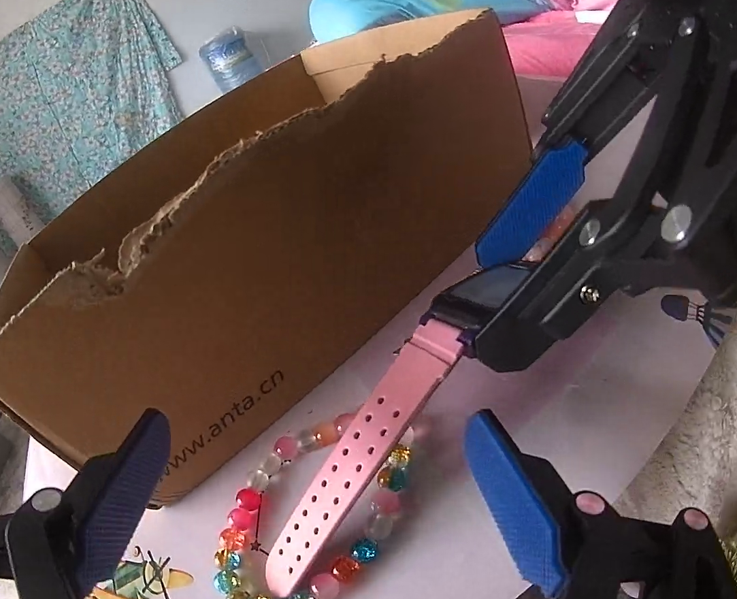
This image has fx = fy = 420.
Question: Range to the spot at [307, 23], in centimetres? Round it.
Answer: 200cm

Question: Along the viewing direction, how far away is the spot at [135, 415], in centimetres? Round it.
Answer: 14cm

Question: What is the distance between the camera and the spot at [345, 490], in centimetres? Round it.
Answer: 12cm

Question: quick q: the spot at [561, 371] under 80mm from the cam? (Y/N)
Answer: N

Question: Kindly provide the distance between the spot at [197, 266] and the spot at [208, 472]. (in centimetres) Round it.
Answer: 10cm

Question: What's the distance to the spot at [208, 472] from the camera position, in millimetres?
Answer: 171mm

